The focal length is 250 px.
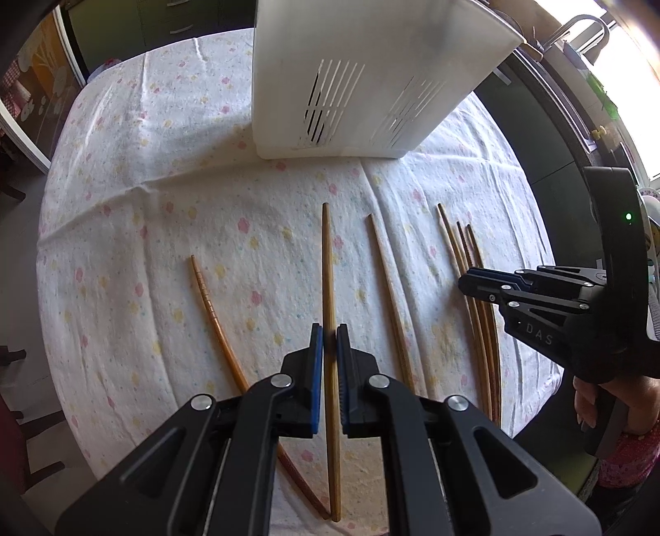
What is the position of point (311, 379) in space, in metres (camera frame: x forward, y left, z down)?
(0.082, 0.006, 0.038)

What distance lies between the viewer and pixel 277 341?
157mm

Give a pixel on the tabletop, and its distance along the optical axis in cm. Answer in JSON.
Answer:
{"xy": [165, 206], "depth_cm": 15.2}

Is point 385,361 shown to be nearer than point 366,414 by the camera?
No

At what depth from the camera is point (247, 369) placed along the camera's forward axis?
0.148 metres

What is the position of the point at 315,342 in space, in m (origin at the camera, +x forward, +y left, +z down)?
(0.105, 0.005, 0.031)

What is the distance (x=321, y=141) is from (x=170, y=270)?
0.450ft

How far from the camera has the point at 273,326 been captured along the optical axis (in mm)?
158

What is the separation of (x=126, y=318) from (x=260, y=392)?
131 mm

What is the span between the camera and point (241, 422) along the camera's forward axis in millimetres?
57

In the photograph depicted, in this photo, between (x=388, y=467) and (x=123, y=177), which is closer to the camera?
(x=388, y=467)

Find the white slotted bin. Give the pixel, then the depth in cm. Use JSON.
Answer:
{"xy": [362, 83], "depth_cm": 11.1}

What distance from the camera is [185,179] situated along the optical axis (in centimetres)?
15.9

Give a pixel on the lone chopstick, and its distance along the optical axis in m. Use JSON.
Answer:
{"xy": [330, 330], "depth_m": 0.121}

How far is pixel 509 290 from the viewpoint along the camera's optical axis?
0.472 feet

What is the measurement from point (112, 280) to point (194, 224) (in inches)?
3.03

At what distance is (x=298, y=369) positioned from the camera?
89 millimetres

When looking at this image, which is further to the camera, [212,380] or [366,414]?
[212,380]

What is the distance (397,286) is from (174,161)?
0.199m

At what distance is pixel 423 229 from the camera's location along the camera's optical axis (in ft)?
0.661
